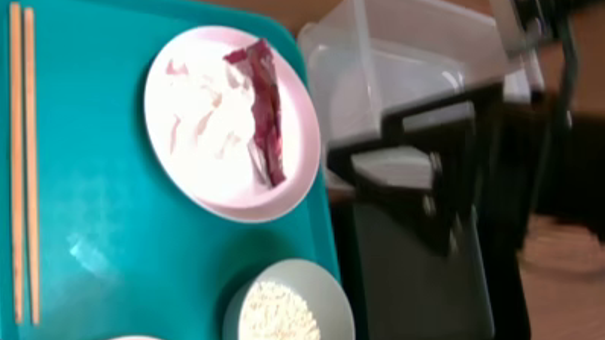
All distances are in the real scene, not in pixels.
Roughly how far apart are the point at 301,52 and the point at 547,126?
340 mm

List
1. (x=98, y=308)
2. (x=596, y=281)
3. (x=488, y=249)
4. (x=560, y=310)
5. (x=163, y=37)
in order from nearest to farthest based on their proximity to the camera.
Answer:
1. (x=98, y=308)
2. (x=163, y=37)
3. (x=488, y=249)
4. (x=560, y=310)
5. (x=596, y=281)

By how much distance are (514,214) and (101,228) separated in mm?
282

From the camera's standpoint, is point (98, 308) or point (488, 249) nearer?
point (98, 308)

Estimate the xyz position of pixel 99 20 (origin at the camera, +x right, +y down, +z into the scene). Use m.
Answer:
(-0.173, -0.128, 0.409)

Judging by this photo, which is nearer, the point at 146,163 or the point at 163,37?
the point at 146,163

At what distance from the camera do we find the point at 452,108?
1.110ft

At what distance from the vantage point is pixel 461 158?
0.225 meters

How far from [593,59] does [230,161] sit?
0.800 meters

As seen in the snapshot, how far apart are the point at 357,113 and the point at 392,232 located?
0.519 feet

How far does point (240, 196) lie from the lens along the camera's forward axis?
44.7cm

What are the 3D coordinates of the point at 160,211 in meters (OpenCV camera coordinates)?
(-0.118, 0.035, 0.399)

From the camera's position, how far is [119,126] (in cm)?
39.6

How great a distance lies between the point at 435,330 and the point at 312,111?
28.4 centimetres

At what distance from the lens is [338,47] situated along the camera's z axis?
1.663ft

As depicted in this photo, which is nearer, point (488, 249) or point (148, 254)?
point (148, 254)

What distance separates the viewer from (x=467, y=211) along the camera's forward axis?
23.0 centimetres

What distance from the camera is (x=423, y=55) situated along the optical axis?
0.673 metres

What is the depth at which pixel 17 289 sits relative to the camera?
312mm

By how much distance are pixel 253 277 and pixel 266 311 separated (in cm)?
3.3

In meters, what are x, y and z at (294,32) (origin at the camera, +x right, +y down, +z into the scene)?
(-0.011, -0.153, 0.559)

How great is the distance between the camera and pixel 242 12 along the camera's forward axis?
19.40 inches

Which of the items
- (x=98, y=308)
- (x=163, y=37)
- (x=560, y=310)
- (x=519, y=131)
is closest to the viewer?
(x=519, y=131)
